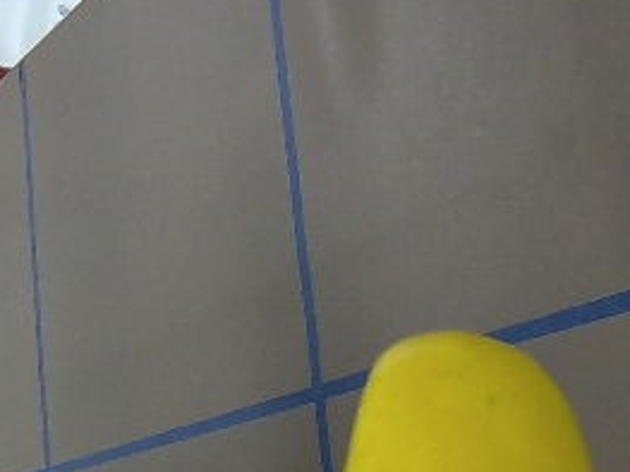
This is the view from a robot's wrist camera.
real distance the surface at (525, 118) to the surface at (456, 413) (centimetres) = 45.6
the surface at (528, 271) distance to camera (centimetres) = 56.9
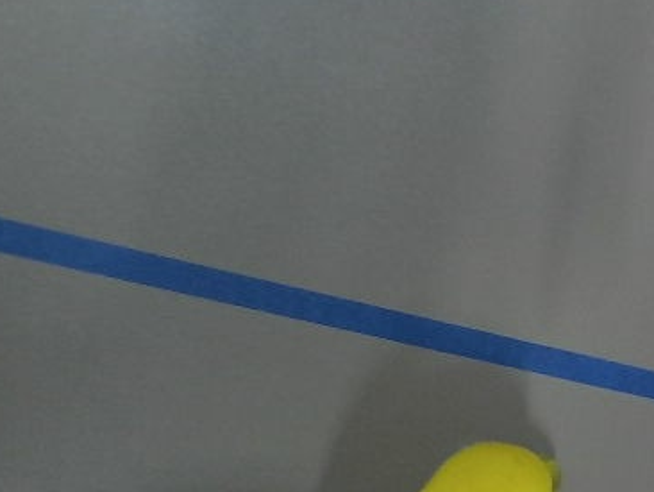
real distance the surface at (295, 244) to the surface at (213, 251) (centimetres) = 2.6
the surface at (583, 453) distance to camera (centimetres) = 28.3
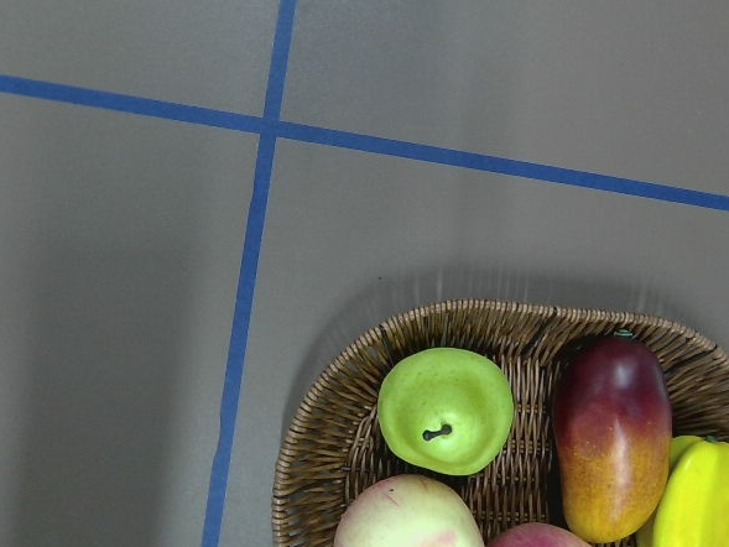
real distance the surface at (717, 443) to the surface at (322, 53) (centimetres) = 33.4
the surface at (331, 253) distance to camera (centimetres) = 35.7
